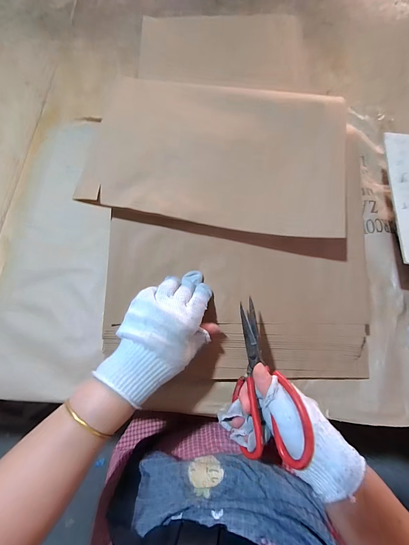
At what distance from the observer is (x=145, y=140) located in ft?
1.267

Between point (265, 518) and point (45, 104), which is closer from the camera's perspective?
point (265, 518)

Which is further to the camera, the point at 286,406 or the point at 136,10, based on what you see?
the point at 136,10

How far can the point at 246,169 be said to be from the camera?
40.3cm

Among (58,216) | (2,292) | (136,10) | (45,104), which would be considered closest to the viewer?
(2,292)

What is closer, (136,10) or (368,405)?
(368,405)

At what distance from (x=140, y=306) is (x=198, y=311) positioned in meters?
0.069

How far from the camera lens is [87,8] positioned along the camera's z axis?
70.0 centimetres

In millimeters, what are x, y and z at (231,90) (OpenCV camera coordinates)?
(42, -283, 420)

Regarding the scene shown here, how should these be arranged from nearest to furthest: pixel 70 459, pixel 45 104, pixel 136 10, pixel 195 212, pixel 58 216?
pixel 70 459 → pixel 195 212 → pixel 58 216 → pixel 45 104 → pixel 136 10

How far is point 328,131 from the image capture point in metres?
0.399

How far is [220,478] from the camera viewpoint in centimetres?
31.2

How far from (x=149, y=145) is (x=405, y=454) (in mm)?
1298

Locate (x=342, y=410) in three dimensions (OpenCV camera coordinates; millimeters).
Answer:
(196, 196, 384)

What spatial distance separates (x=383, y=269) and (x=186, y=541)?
456 millimetres

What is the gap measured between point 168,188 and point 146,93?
0.168m

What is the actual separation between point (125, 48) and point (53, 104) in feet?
0.730

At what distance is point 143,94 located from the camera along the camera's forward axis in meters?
0.413

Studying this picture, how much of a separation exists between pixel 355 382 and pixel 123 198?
0.422 metres

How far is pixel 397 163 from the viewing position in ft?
1.417

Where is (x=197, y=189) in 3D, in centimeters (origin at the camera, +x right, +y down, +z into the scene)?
(-1.0, -11.9, 38.5)

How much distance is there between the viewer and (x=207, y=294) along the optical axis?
35.8cm

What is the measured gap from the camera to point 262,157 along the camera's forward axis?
0.406 metres
